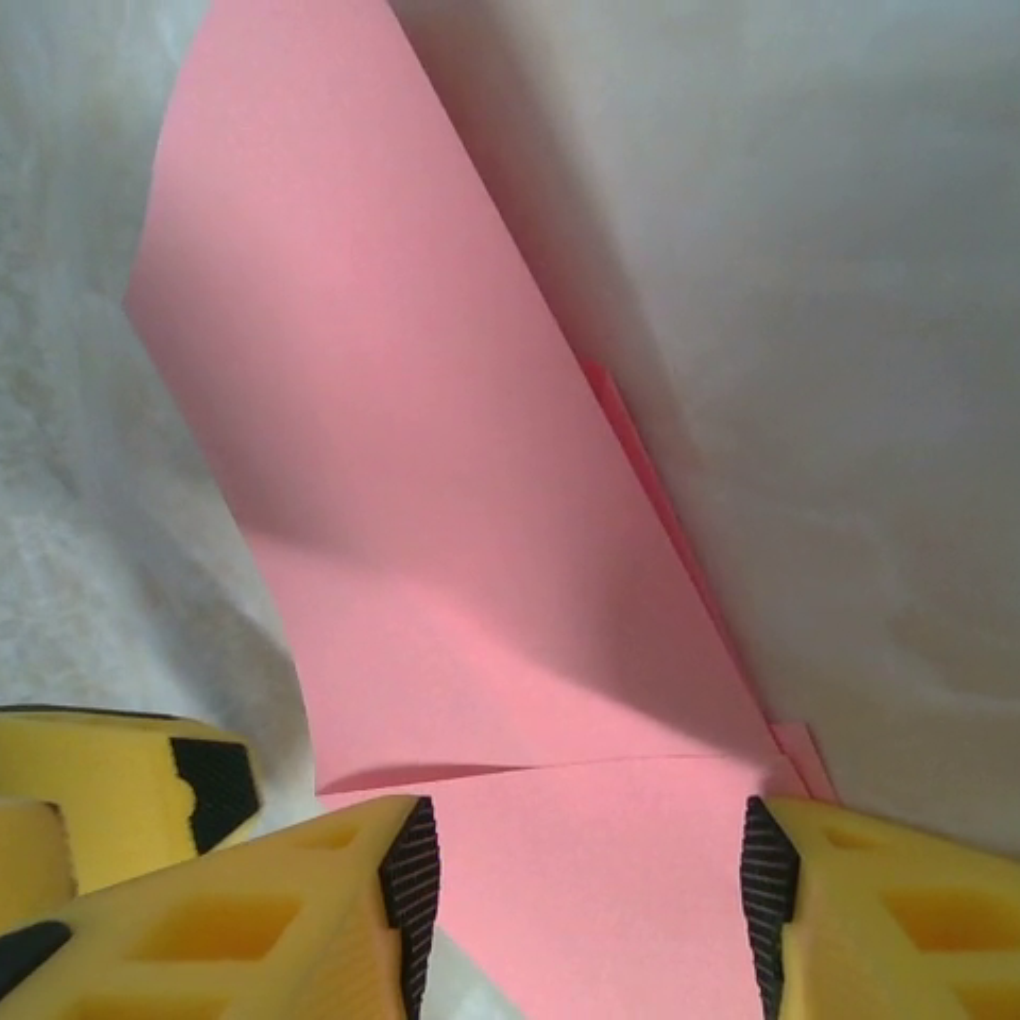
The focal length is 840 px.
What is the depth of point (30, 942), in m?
0.062
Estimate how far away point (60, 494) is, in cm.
25.3
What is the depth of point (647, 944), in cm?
11.4
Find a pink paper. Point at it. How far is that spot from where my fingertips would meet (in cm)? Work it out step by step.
Where the fingertips would meet: pixel (594, 834), depth ≈ 9.3 cm
Pink paper: pixel (491, 606), depth ≈ 11.7 cm
Ahead = object depth - fingertip depth = 11.7 - 9.3 = 2.4 cm
Right of the fingertips ≈ -1.4 cm
Down from the fingertips ≈ -2.3 cm
Straight-line distance = sqrt(ahead^2 + right^2 + down^2) = sqrt(2.4^2 + (-1.4)^2 + (-2.3)^2) = 3.6 cm
